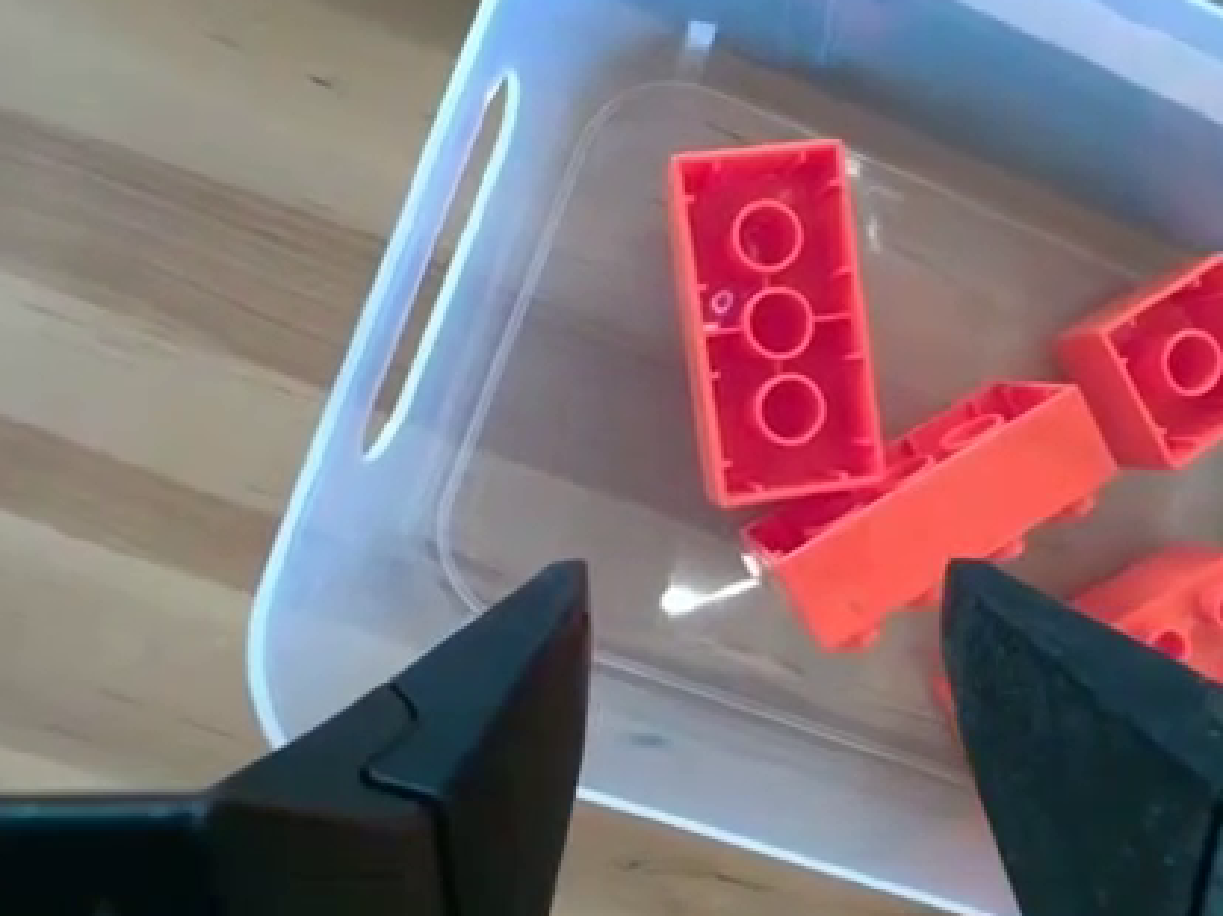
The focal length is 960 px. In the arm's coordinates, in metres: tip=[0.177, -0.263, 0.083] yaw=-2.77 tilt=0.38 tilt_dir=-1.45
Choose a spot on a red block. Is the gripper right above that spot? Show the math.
Red block: pixel (763, 229)
Going straight down, the gripper lands at: (690, 525)
Offset right in the picture ≈ 0.010 m
Offset up in the picture ≈ 0.057 m
Picture right, in the arm's axes = (cos(yaw), sin(yaw)) = (cos(-2.77), sin(-2.77)) = (-0.932, -0.363)
Picture up, in the arm's axes = (-sin(yaw), cos(yaw)) = (0.363, -0.932)
Move = offset right × picture right + offset up × picture up = 0.010 × (-0.932, -0.363) + 0.057 × (0.363, -0.932) = (0.011, -0.057) m
Target = tip + move = (0.177, -0.263) + (0.011, -0.057) = (0.188, -0.320) m
Length of the move = √(0.011² + (-0.057)²) = 0.058 m
Lined up (within 0.02 m)? 0.058 ≥ 0.02, so no
